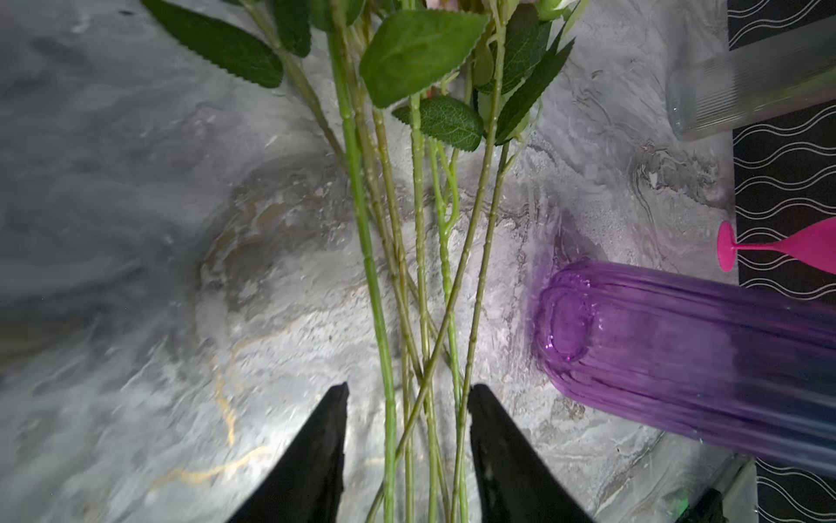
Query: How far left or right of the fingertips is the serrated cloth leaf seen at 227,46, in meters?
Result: Maybe 0.077 m left.
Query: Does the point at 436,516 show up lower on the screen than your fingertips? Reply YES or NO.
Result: YES.
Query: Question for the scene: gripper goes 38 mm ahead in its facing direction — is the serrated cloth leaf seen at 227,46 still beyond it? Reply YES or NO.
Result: YES.
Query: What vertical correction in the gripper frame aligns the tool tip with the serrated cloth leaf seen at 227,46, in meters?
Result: Move 0.102 m up.
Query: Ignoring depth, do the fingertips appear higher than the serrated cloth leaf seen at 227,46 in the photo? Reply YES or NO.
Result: NO.
